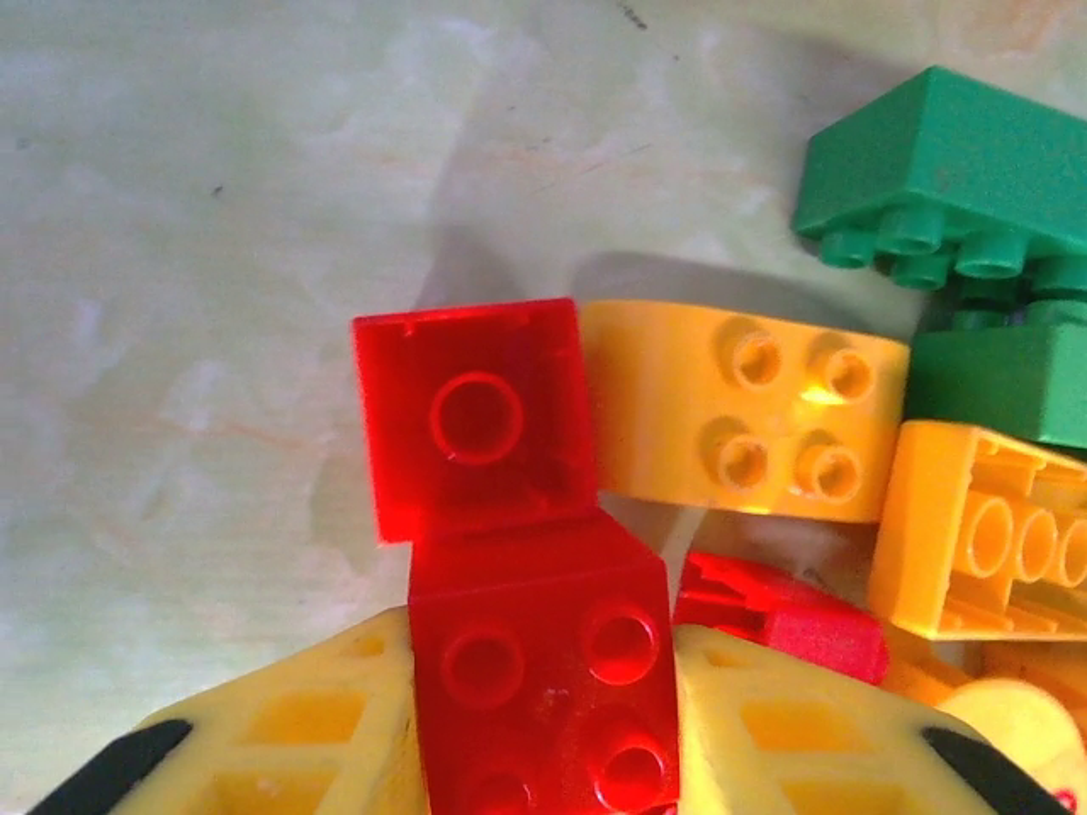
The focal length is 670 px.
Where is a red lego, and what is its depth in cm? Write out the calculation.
Position in the image: (753, 601)
Edge pixels: (682, 582), (884, 645)
Size in pixels = √((884 - 682)² + (645 - 582)²) = 212 px
Physical size ≈ 3.5 cm
Depth = focal length × physical size / size in pixels = 670 × 3.5 / 212 = 11.1 cm
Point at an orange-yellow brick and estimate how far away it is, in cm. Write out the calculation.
Position in the image: (726, 408)
Edge pixels: (724, 507), (747, 315)
Size in pixels = √((747 - 724)² + (507 - 315)²) = 193 px
Physical size ≈ 3.1 cm
Depth = focal length × physical size / size in pixels = 670 × 3.1 / 193 = 10.8 cm
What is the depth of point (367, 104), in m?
0.112
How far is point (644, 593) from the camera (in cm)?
7.9
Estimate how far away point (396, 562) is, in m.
0.116
